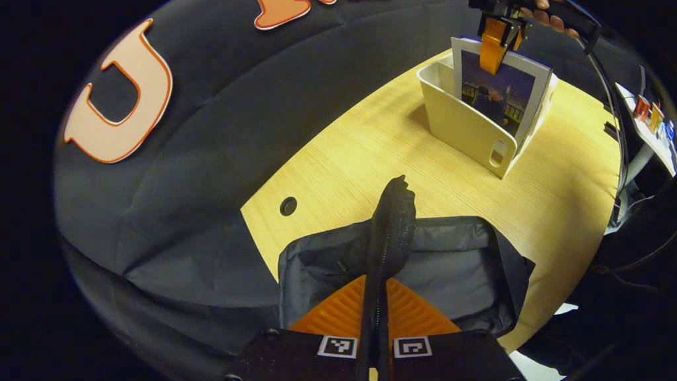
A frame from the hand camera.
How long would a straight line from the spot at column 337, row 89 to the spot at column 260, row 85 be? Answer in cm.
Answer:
22.6 cm
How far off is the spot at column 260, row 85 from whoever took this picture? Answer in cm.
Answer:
40.6 cm
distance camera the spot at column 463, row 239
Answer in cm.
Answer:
31.8 cm
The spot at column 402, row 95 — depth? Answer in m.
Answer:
0.595 m
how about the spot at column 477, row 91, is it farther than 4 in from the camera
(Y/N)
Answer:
Y
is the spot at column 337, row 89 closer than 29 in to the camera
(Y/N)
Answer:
Y
